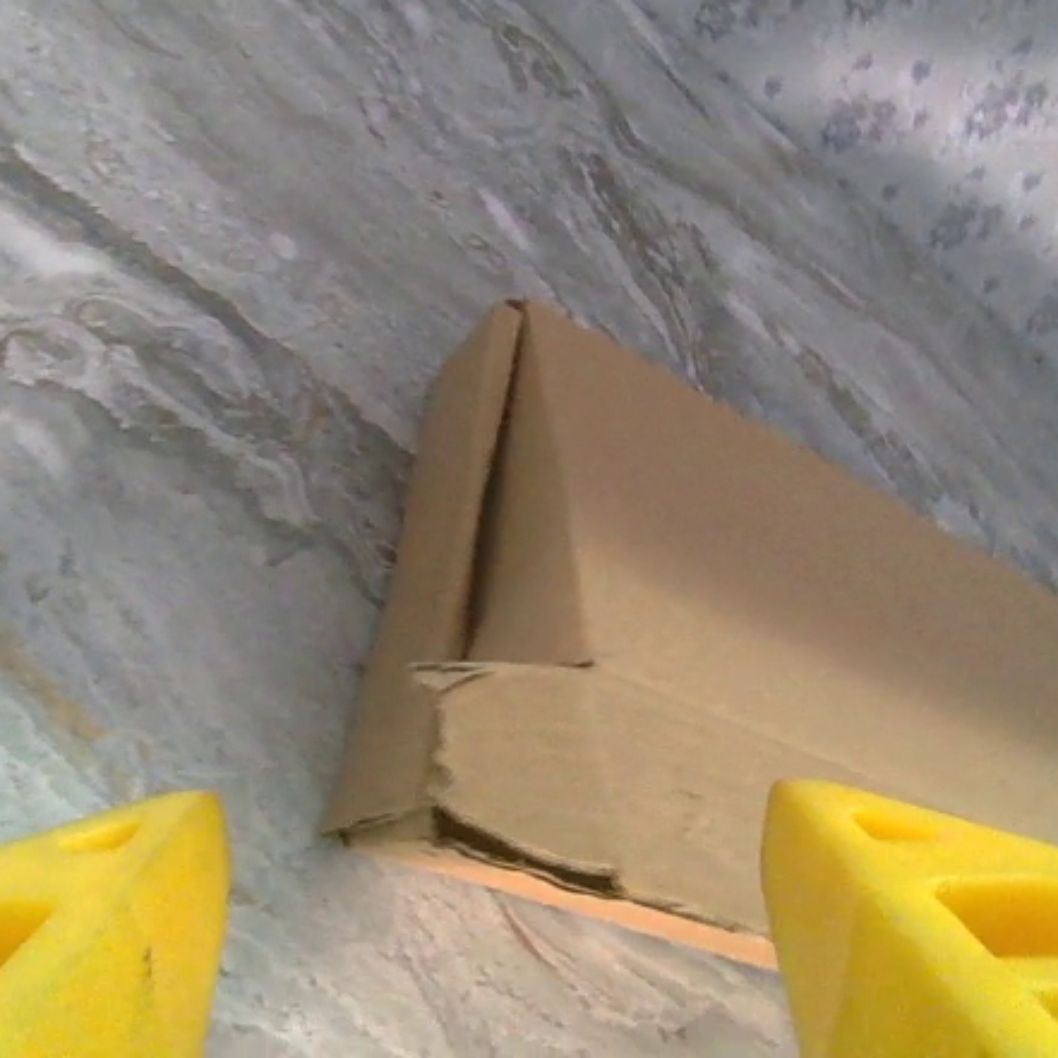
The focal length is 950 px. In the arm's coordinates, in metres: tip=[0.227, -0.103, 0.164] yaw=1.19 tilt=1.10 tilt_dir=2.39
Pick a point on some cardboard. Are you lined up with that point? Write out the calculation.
Cardboard: pixel (653, 612)
Going straight down, the gripper lands at: (69, 942)
Offset right in the picture ~ 0.089 m
Offset up in the picture ~ 0.066 m
Picture right, in the arm's axes = (cos(yaw), sin(yaw)) = (cos(1.19), sin(1.19)) = (0.372, 0.928)
Picture up, in the arm's axes = (-sin(yaw), cos(yaw)) = (-0.928, 0.372)
Move = offset right * picture right + offset up * picture up = 0.089 * (0.372, 0.928) + 0.066 * (-0.928, 0.372) = (-0.028, 0.107) m
Goal = tip + move = (0.227, -0.103) + (-0.028, 0.107) = (0.199, 0.004) m
Length of the move = sqrt((-0.028)**2 + 0.107**2) = 0.111 m
Lined up (within 0.02 m)? 0.111 >= 0.02, so no
